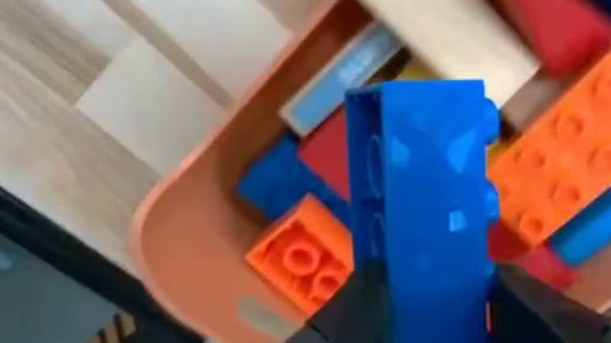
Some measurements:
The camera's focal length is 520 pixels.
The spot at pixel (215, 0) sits 8.5in from the camera.
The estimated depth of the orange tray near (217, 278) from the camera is 7.8in.
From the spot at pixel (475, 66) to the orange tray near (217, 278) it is 4.7in.
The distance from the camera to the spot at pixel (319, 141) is 7.9in.
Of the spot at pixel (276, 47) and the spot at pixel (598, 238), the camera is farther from the spot at pixel (276, 47).
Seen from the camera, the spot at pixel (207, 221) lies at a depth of 8.2in.
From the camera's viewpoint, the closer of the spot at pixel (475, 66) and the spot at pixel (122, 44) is the spot at pixel (475, 66).
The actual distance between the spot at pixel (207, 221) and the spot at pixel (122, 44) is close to 3.2in.
